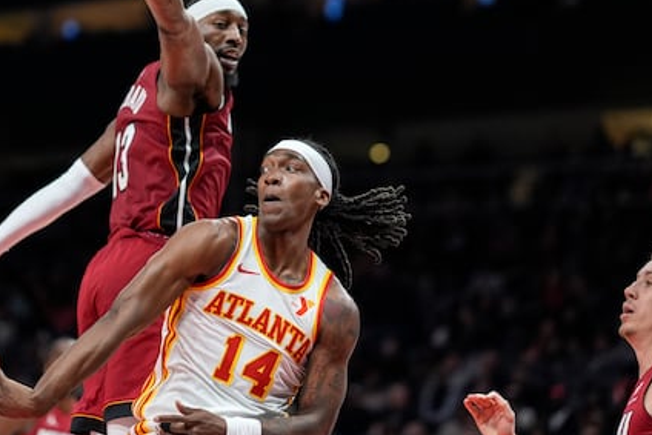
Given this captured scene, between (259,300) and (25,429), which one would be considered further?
(25,429)

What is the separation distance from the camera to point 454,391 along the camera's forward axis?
14.7 meters

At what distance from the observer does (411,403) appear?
15.1 metres

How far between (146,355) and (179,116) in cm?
91

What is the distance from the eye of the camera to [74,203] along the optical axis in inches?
238

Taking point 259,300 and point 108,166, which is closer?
point 259,300

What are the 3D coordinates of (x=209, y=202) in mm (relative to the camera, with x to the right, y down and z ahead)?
(-449, -59, 5781)

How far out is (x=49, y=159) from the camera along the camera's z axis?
2628cm

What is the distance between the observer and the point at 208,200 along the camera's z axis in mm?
5777

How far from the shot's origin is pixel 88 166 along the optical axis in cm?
611

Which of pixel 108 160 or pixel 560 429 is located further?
pixel 560 429

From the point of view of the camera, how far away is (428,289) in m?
17.8

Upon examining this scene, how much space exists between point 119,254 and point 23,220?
2.15 ft

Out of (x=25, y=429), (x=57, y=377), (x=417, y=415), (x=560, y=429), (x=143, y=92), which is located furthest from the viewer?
(x=417, y=415)

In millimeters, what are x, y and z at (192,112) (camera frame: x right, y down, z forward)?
(-505, -397, 5668)

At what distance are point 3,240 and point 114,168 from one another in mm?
577

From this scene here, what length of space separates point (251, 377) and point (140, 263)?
2.36 feet

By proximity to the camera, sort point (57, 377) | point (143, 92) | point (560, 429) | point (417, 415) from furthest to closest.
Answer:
point (417, 415)
point (560, 429)
point (143, 92)
point (57, 377)

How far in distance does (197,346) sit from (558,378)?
955 cm

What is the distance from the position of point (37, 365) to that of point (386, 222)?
13.3 metres

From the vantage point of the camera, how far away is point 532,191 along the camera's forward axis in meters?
18.9

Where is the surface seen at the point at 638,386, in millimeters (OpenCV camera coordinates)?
(1093, 591, 5254)

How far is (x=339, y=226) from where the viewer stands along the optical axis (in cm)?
581
